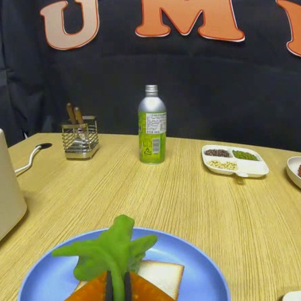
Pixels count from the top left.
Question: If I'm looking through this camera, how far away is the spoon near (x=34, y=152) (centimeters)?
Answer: 56.5cm

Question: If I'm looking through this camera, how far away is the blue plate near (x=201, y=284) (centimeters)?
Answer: 18.3cm

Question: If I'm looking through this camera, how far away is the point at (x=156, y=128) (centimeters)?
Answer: 49.9cm

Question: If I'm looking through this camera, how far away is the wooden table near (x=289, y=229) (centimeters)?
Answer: 29.2cm

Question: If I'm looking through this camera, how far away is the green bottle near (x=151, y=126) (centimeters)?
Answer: 49.4cm

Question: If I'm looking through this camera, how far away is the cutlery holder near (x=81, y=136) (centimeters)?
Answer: 52.9cm

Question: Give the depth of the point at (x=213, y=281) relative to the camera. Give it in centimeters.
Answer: 17.8cm

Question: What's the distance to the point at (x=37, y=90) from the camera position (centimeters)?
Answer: 92.0cm

